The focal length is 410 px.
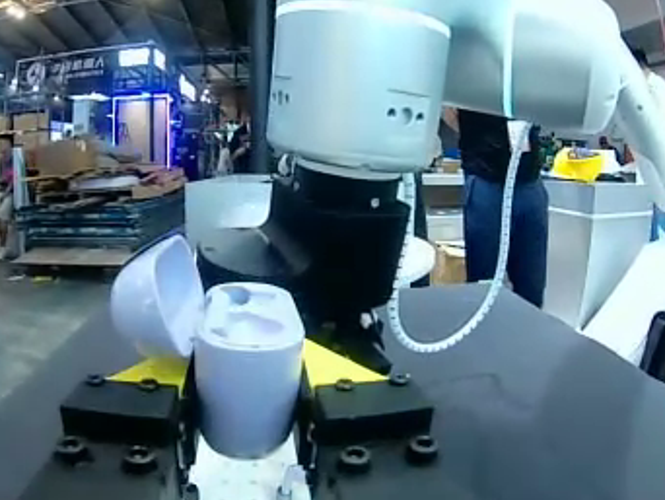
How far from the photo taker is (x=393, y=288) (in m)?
0.24

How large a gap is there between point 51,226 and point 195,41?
3503 mm

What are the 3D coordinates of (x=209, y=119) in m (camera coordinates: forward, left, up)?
(4.746, 1.517, 1.619)

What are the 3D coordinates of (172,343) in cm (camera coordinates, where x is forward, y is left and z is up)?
(9.0, 3.7, -2.3)

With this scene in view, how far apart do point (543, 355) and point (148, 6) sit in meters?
5.92

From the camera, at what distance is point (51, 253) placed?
2420mm

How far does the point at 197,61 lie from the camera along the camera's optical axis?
188.29 inches

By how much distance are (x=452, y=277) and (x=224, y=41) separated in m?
4.61

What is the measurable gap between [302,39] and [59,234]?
119.53 inches

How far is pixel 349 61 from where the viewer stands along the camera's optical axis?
0.17m

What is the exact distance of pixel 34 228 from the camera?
245.6 centimetres

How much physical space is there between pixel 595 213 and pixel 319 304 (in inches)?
68.88

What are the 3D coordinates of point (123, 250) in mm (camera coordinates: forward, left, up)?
(2583, 1437, -31)

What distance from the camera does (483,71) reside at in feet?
0.68

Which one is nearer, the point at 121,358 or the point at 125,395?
the point at 125,395

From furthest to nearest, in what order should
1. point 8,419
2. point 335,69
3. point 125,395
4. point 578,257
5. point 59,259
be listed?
1. point 59,259
2. point 578,257
3. point 8,419
4. point 335,69
5. point 125,395

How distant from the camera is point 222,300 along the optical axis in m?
0.10

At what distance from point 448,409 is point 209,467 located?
0.21 m

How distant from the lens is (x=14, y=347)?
147.9 centimetres

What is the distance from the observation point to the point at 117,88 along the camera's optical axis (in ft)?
14.39

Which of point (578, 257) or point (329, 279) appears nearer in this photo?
point (329, 279)

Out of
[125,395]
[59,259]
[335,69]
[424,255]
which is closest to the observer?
[125,395]

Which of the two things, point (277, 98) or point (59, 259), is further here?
point (59, 259)
